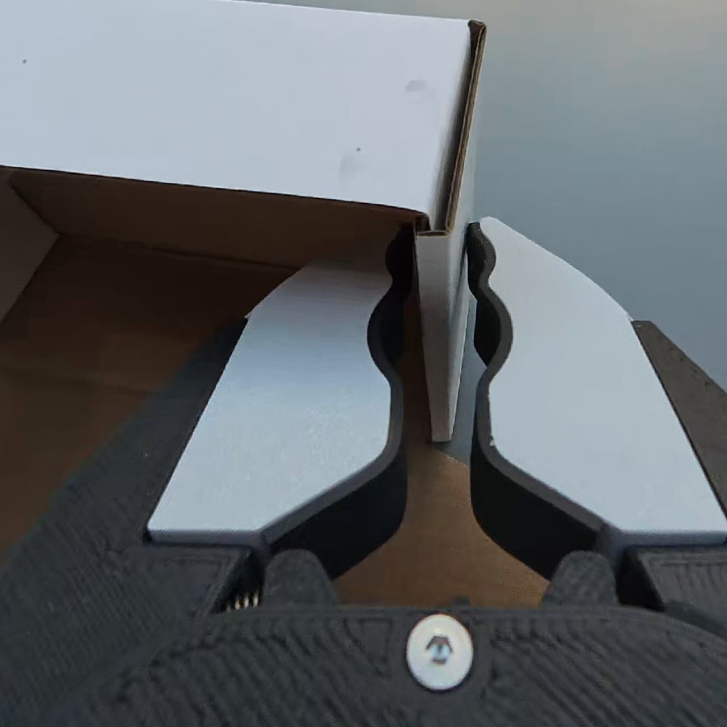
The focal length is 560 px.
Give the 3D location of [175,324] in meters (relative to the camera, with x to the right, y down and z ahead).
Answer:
(-0.060, -0.017, 0.200)

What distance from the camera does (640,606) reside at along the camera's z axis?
0.06 meters

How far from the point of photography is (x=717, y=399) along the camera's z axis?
76mm

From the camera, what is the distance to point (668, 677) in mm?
51

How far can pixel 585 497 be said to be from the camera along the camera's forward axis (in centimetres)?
6.8

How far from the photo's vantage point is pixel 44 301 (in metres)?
0.21

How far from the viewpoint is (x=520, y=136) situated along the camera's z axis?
21.8 centimetres

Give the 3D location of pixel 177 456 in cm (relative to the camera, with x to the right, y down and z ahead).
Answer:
(-2.2, 1.0, 7.9)

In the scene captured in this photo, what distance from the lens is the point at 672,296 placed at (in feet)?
0.60

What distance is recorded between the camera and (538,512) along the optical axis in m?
0.07

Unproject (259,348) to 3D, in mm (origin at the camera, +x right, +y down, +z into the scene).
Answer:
(-15, -4, 93)

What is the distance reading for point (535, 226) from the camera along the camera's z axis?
0.20m
